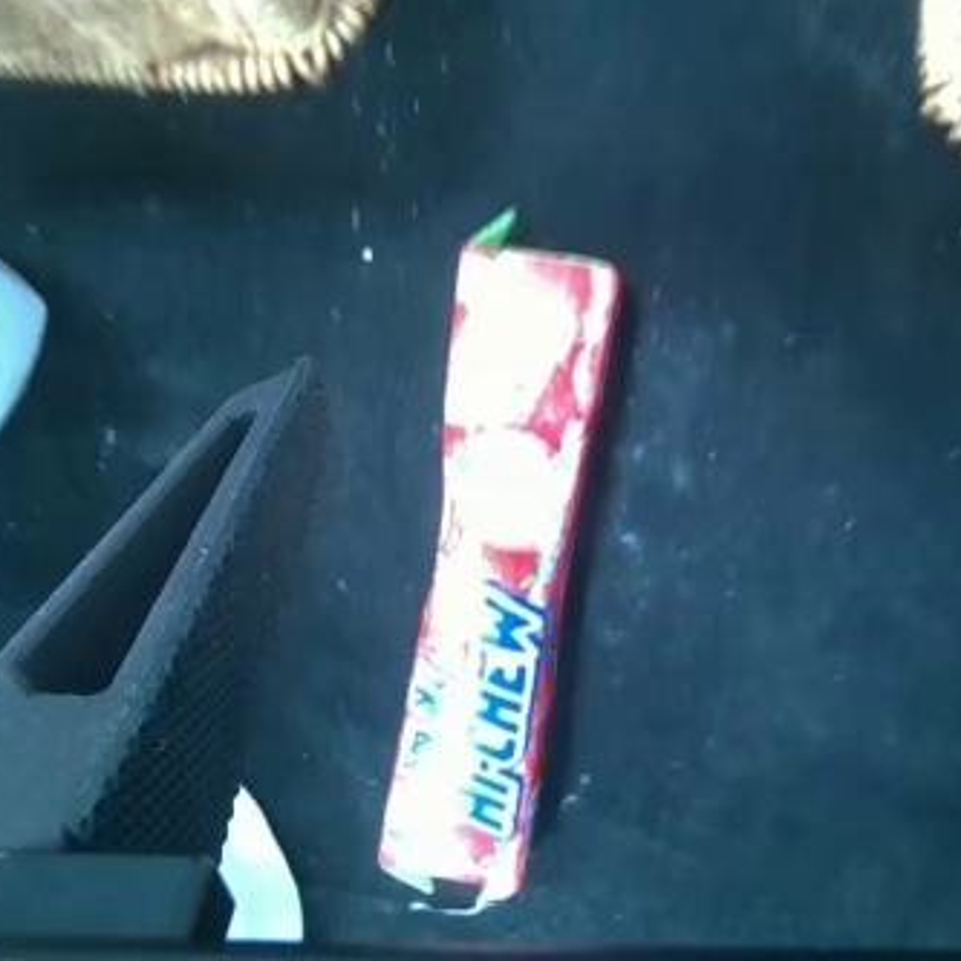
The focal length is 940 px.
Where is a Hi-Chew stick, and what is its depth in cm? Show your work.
Location: (503, 564)
Edge pixels: (453, 892), (544, 252)
Size in pixels = √((544 - 453)² + (892 - 252)²) = 646 px
Physical size ≈ 12.8 cm
Distance = focal length · physical size / size in pixels = 940 · 12.8 / 646 = 18.6 cm
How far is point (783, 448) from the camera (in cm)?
18.9
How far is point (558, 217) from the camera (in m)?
0.186
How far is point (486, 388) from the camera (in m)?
0.173
